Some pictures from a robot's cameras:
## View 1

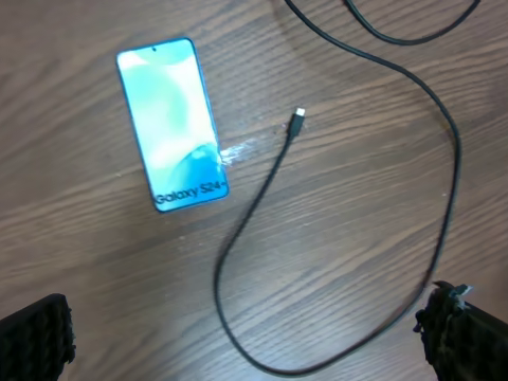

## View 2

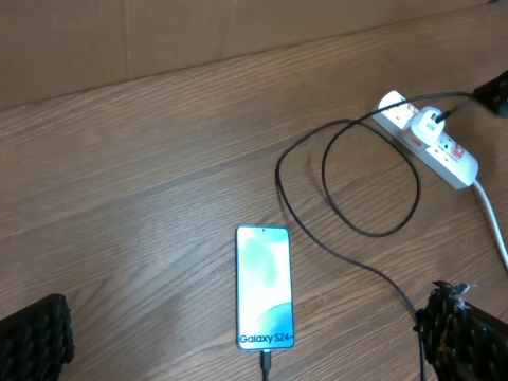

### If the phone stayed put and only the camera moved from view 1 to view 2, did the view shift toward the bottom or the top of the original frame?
the top

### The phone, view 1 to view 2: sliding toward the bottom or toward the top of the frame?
toward the bottom

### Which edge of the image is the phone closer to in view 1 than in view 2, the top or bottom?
top

